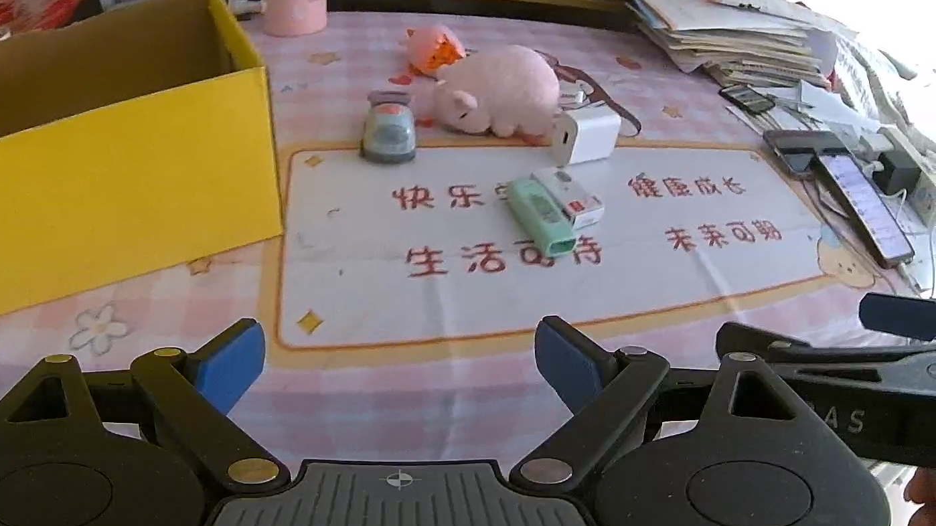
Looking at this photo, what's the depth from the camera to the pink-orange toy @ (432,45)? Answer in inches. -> 19.5 inches.
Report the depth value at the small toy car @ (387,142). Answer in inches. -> 14.9 inches.
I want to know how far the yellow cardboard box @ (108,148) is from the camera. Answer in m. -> 0.227 metres.
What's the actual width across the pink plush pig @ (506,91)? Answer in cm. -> 10.7 centimetres.
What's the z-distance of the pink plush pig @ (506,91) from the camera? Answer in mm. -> 396 millimetres.
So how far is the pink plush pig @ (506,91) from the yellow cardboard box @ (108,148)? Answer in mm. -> 299 millimetres.
